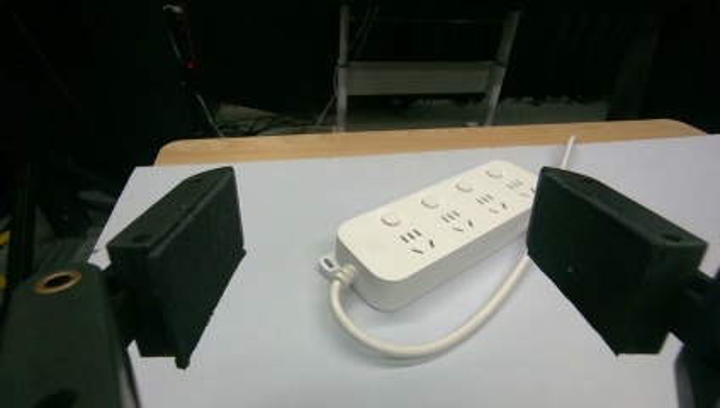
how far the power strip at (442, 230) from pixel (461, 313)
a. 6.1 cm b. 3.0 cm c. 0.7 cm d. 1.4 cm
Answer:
a
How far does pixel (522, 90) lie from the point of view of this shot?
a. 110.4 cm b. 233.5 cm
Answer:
b
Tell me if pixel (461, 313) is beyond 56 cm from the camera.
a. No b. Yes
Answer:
a
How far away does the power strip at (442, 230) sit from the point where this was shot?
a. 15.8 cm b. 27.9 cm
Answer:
b
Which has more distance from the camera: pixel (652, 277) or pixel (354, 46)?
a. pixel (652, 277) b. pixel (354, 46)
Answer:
b
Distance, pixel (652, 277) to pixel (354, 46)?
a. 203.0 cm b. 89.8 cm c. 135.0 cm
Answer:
a
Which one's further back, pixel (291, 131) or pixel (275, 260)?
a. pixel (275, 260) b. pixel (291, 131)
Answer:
b
